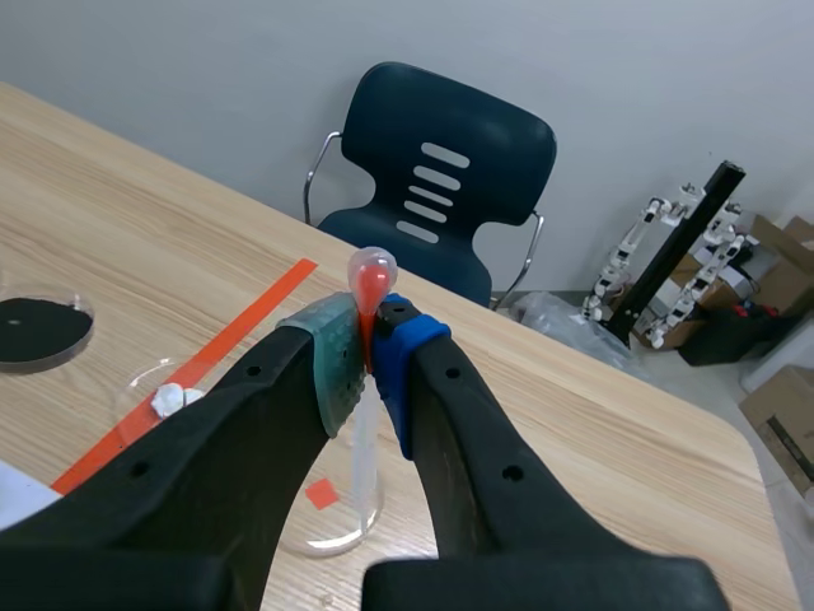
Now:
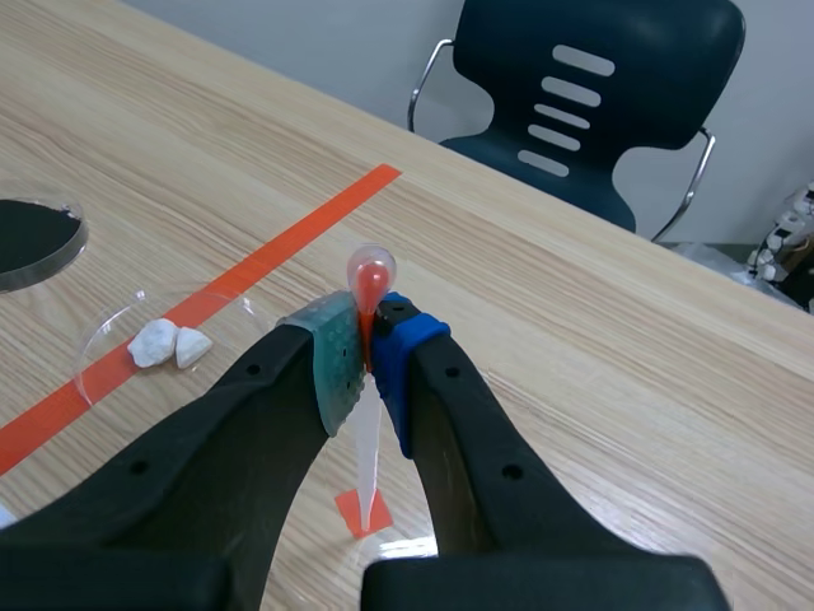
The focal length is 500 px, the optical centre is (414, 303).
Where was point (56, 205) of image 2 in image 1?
[61, 300]
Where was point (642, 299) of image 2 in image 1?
[485, 351]
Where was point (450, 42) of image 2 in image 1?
[339, 134]
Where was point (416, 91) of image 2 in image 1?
[311, 173]
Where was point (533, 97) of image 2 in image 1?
[407, 180]
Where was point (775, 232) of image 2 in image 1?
[599, 282]
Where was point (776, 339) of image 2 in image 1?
[566, 373]
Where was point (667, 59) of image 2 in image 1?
[506, 159]
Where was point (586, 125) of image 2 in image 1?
[450, 203]
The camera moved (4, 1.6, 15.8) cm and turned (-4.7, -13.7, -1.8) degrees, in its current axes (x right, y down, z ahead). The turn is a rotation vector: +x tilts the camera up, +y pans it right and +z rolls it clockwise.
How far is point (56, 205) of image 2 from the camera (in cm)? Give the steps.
Match in image 1: (61, 300)
Lens distortion: small
With the camera's turn undone = (61, 300) rotated by (4.7, 13.7, 1.8) degrees = (217, 254)
Shift in x = 217 − 56 = 161 px
Pixels from centre = 217 − 414 = -197 px
Depth = (focal length × move right − pixels from centre × move ahead) / shift = (500 × 4 − (-197) × 15.8) / 161 = (2000 − (-3112.6)) / 161 = 5112.6 / 161 = 31.8 cm
